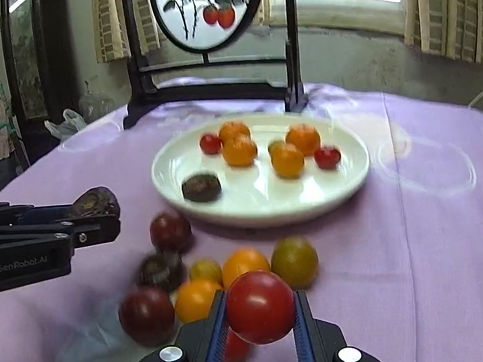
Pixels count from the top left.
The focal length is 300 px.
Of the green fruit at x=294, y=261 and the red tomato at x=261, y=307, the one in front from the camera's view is the red tomato.
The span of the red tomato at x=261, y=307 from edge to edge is 2.6 cm.
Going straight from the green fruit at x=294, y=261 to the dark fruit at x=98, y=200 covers 14.9 cm.
